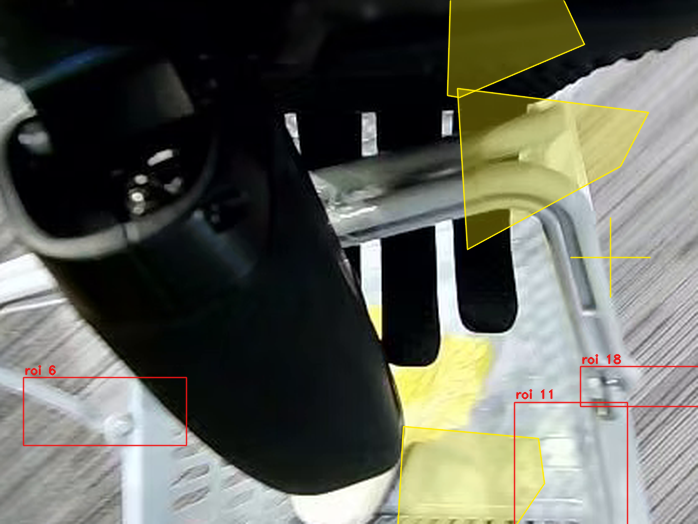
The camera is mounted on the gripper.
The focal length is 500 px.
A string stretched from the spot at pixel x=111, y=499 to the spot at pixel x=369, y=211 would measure seventy-nine centimetres.
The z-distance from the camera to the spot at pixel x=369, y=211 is nine centimetres.
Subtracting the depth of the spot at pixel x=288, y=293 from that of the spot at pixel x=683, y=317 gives fifty centimetres.
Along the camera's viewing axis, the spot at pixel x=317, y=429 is eight centimetres out.
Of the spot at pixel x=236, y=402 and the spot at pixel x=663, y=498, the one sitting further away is the spot at pixel x=663, y=498.
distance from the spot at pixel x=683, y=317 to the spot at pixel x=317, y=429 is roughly sixty-two centimetres
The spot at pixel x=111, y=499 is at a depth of seventy-two centimetres.
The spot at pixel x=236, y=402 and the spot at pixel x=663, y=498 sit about fifty-eight centimetres from each other.
